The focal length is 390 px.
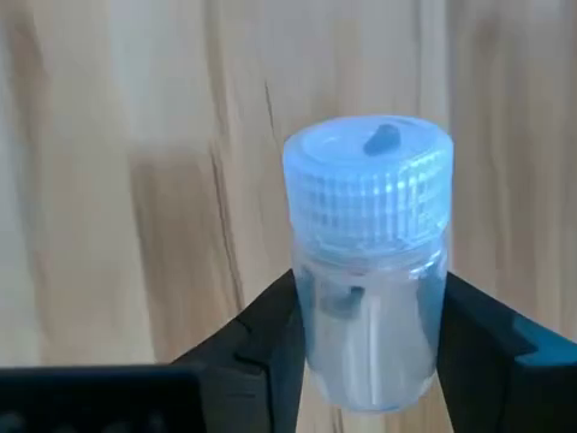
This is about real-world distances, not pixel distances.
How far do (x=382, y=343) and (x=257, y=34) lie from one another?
124 millimetres

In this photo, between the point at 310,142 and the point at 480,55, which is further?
the point at 480,55

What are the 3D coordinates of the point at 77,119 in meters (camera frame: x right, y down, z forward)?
(-0.084, -0.039, 0.166)

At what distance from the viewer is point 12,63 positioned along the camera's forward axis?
16.6 centimetres

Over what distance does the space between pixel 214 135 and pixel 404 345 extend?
112 millimetres

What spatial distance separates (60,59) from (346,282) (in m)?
0.151

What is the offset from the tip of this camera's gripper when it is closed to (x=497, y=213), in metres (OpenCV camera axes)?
(0.062, -0.020, 0.042)

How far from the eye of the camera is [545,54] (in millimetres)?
138

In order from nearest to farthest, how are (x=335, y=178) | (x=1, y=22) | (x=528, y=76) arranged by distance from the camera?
1. (x=335, y=178)
2. (x=528, y=76)
3. (x=1, y=22)

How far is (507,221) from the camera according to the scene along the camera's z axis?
149 millimetres

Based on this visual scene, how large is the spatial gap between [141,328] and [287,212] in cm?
8.3

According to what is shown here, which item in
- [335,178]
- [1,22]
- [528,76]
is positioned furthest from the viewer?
[1,22]

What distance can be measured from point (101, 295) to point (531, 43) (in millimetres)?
203

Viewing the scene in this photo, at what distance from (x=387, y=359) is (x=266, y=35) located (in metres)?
0.125

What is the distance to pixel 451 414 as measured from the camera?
0.259ft

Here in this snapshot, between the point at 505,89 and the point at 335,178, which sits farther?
the point at 505,89

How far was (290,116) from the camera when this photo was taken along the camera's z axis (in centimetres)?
15.4

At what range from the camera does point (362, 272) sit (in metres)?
0.078

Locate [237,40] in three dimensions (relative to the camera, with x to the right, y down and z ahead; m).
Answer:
(-0.019, -0.068, 0.153)

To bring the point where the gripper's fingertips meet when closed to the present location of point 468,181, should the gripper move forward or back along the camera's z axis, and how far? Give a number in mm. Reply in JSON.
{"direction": "forward", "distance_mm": 42}

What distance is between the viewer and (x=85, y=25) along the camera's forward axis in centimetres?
16.0

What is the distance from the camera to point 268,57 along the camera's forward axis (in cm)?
15.2

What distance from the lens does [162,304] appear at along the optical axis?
173 millimetres

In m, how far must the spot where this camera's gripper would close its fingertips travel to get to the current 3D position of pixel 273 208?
0.064

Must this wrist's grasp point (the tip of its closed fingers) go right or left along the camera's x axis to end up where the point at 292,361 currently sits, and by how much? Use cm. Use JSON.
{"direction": "left", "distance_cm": 2.1}

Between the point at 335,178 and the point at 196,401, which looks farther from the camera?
the point at 335,178

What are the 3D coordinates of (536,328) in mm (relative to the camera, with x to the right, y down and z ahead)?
(45, 20, 65)
